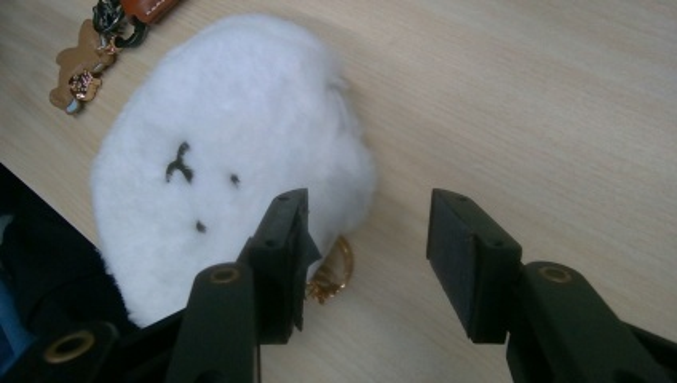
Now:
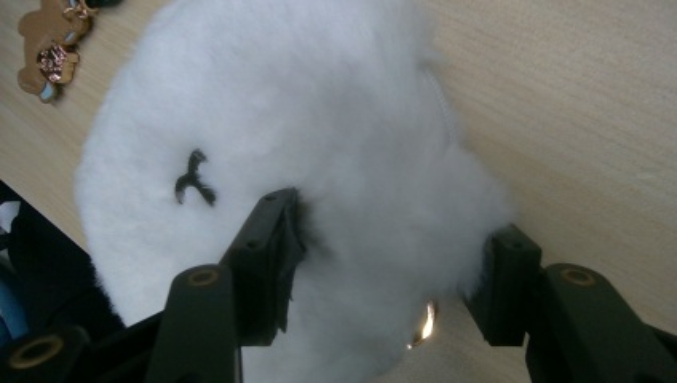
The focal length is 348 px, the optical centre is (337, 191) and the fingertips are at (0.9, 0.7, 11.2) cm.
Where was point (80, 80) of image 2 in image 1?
[100, 99]
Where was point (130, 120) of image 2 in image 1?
[139, 121]
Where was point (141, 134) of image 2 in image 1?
[146, 130]
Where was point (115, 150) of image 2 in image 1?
[126, 143]
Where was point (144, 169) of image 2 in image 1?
[145, 156]
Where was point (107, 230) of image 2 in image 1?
[112, 202]
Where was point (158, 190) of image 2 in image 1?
[154, 172]
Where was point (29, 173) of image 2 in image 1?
[44, 171]
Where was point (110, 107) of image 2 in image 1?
[127, 113]
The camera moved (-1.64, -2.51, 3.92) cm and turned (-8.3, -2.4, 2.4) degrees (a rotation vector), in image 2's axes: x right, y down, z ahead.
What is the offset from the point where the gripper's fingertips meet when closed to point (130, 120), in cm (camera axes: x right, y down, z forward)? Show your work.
In image 1: (139, 121)
Lens distortion: small
Without the rotation = (139, 121) rotated by (8.3, 2.4, -2.4) degrees = (147, 77)
Parallax in y = 77 − 120 = -43 px
Pixels from centre = 77 − 191 = -114 px
Depth = (focal length × move down − pixels from centre × move ahead) / parallax = (348 × (-2.51) − (-114) × 3.92) / (-43) = (-873.48 − (-446.88)) / (-43) = -426.6 / (-43) = 9.9 cm
Right of the camera = (x − centre x) × depth / focal length = (130 − 337) × 9.9 / 348 = -5.9 cm
Down from the camera = (y − centre y) × depth / focal length = (120 − 191) × 9.9 / 348 = -2.0 cm
From the fingertips = (right, down, depth) − fingertips = (-5.9, -2.0, 9.9) − (0.9, 0.7, 11.2) = (-6.8, -2.7, -1.3) cm
Would the fingertips close on that exact spot? no
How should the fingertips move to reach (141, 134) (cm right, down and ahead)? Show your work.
In image 1: (146, 130)
Lens distortion: small
Without the rotation = (146, 130) rotated by (8.3, 2.4, -2.4) degrees = (155, 86)
Parallax in y = 86 − 134 = -48 px
Pixels from centre = 86 − 191 = -105 px
Depth = (focal length × move down − pixels from centre × move ahead) / parallax = (348 × (-2.51) − (-105) × 3.92) / (-48) = (-873.48 − (-411.6)) / (-48) = -461.88 / (-48) = 9.6 cm
Right of the camera = (x − centre x) × depth / focal length = (141 − 337) × 9.6 / 348 = -5.4 cm
Down from the camera = (y − centre y) × depth / focal length = (134 − 191) × 9.6 / 348 = -1.6 cm
From the fingertips = (right, down, depth) − fingertips = (-5.4, -1.6, 9.6) − (0.9, 0.7, 11.2) = (-6.3, -2.3, -1.6) cm
Would the fingertips close on that exact spot? no
